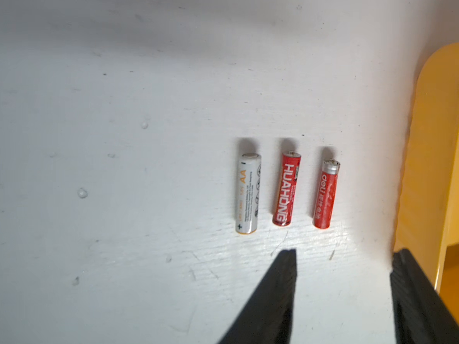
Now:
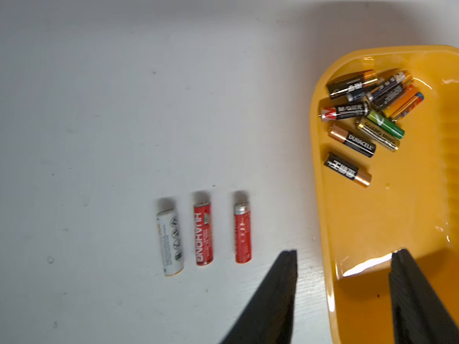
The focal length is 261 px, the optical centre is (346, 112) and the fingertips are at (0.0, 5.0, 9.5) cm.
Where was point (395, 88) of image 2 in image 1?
out of view
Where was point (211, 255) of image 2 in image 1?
[291, 215]
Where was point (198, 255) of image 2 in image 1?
[279, 213]
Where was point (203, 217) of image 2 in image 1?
[295, 171]
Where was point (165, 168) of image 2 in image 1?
[253, 103]
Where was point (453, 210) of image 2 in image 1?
out of view
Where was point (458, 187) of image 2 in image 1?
out of view
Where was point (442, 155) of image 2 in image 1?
out of view
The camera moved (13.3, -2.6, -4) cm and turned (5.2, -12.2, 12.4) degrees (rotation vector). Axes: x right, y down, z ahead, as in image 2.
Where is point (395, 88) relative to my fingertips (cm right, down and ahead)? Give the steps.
Same point in image 1: out of view, so can't triangulate
Depth ≈ 26.0 cm
Right of the camera ≈ 4.9 cm
Down from the camera ≈ -2.2 cm
From the fingertips = (right, down, depth) − fingertips = (4.9, -2.2, 26.0) − (0.0, 5.0, 9.5) = (4.9, -7.2, 16.5) cm
Between the fingers? no
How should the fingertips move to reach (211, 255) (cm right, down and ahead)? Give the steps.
Same point in image 1: (291, 215)
Lens distortion: small
With the camera's turn undone = (291, 215) rotated by (-5.2, 12.2, -12.4) degrees = (372, 246)
Disparity in x = 372 − 211 = 161 px
Pixels from centre = 372 − 346 = 26 px
Depth = (focal length × move right − pixels from centre × move ahead) / disparity = (261 × 13.3 − 26 × (-4)) / 161 = (3471.3 − (-104)) / 161 = 3575.3 / 161 = 22.2 cm
Right of the camera ≈ -11.5 cm
Down from the camera ≈ 11.4 cm
From the fingertips = (right, down, depth) − fingertips = (-11.5, 11.4, 22.2) − (0.0, 5.0, 9.5) = (-11.5, 6.4, 12.7) cm
Between the fingers? no
